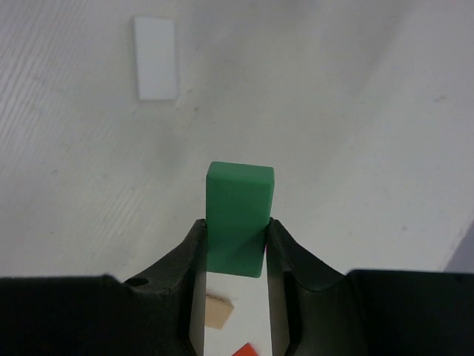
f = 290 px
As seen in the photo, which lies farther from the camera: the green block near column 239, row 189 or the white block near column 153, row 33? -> The white block is more distant.
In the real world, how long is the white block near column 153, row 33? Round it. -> About 6 centimeters, I think.
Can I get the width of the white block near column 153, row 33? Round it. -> I'd say 3 centimeters.
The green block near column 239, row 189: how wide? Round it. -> Best guess: 3 centimeters.
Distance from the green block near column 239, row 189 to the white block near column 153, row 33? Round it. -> 16 centimeters
